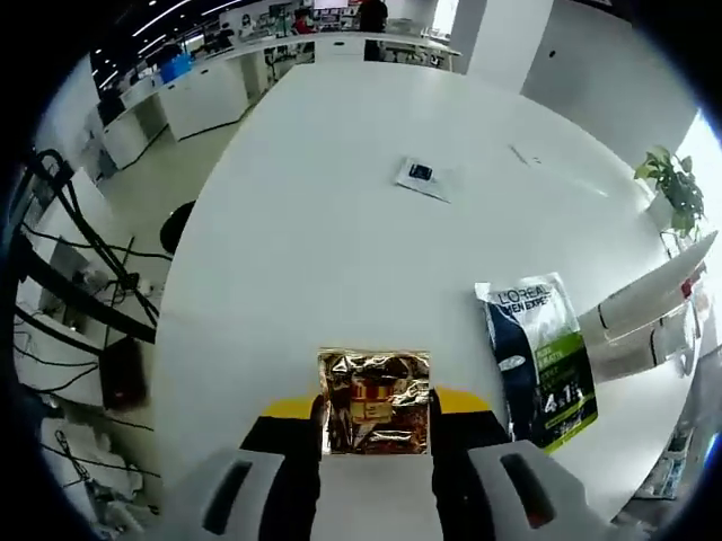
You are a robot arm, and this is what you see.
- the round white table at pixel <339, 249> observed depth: 187 millimetres.
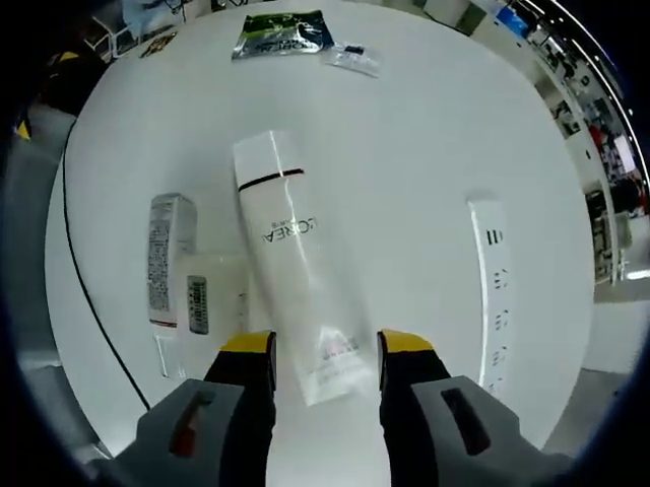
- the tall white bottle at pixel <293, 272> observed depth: 127 millimetres.
